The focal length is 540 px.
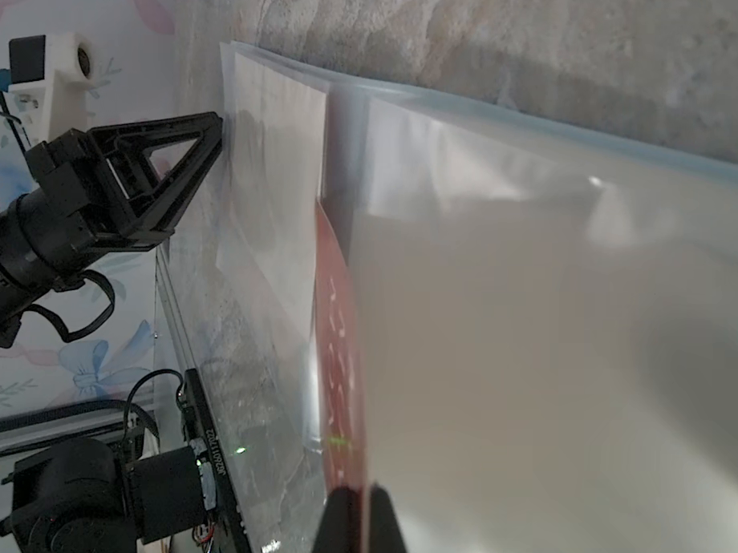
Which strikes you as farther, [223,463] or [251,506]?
[223,463]

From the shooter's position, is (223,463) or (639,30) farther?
(223,463)

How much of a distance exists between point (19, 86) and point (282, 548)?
0.322 meters

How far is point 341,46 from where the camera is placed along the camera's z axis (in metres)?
0.216

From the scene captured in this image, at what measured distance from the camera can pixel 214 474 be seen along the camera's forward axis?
1.572 ft

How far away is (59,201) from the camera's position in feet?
0.999

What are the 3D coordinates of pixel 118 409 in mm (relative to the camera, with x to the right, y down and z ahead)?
(-365, 175, 811)

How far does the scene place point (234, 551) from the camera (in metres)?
0.439

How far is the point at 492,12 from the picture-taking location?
14.1 cm

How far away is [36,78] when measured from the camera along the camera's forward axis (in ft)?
1.092

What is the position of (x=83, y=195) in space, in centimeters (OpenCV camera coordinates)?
(-16.4, -4.5, 30.7)

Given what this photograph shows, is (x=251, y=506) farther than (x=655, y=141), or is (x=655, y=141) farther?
(x=251, y=506)

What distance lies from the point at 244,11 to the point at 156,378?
1.991 feet

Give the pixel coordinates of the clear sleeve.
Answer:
(719, 312)

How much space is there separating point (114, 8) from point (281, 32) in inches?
13.70

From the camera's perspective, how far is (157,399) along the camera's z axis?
784 millimetres

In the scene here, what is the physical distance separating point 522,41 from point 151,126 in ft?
0.884

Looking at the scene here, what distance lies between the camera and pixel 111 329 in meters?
0.749
